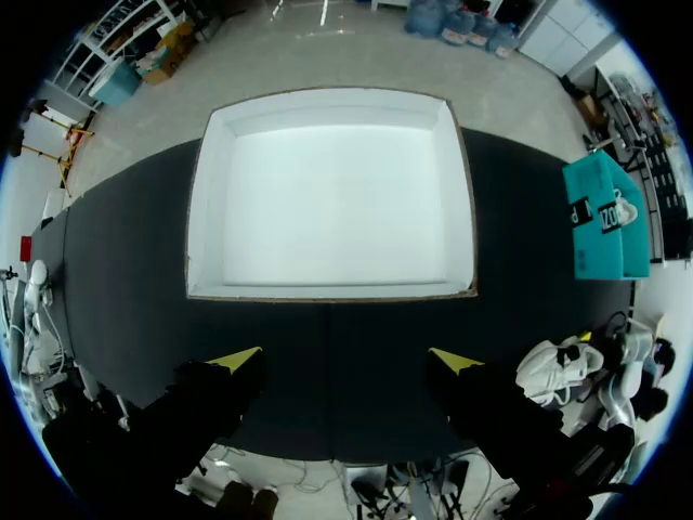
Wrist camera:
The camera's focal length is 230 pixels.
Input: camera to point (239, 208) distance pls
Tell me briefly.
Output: About 35.2 centimetres from the camera.
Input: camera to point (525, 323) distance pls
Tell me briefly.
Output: About 34.7 centimetres from the camera.
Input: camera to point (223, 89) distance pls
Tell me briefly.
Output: About 41.5 centimetres from the camera.
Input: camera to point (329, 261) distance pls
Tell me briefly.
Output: About 35.1 centimetres from the camera.
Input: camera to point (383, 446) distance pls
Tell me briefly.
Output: About 35.1 centimetres from the camera.
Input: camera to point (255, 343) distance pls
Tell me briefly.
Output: About 35.3 centimetres from the camera.
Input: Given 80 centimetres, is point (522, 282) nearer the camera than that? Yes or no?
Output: yes
